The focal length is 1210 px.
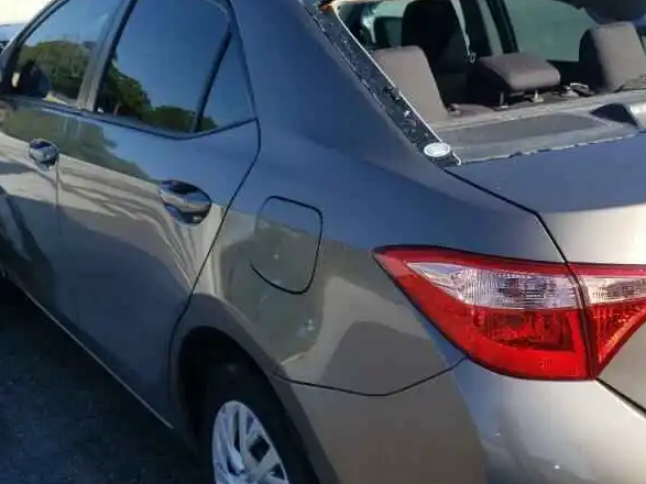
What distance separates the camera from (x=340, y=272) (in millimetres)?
2577

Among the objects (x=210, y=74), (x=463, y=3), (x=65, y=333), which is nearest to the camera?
(x=210, y=74)

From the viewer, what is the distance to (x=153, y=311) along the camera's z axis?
11.4 ft

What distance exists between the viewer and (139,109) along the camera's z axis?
3.69 metres

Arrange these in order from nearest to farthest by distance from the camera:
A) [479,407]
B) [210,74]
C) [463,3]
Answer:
[479,407] → [210,74] → [463,3]

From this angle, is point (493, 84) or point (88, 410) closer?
point (493, 84)

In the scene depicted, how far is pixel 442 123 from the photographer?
299 centimetres

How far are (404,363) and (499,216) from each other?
1.16ft

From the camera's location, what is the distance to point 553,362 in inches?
89.7

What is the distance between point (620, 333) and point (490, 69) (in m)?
1.36

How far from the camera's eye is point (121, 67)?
3.90 meters

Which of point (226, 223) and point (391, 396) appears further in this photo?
point (226, 223)

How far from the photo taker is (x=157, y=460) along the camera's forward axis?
4.15 m

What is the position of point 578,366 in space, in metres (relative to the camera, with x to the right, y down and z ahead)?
(0.49, 0.24, 2.28)

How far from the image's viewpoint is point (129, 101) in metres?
3.77

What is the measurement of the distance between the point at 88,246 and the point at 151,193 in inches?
23.9

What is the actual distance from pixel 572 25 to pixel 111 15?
1.51 m

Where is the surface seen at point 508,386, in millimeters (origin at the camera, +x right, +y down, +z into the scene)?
(354, 276, 2277)

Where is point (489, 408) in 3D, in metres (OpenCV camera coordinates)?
(0.32, 0.32, 2.28)

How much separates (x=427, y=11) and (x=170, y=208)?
113cm

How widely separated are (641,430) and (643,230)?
1.29 feet

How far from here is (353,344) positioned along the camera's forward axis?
8.30ft

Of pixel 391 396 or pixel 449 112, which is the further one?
pixel 449 112
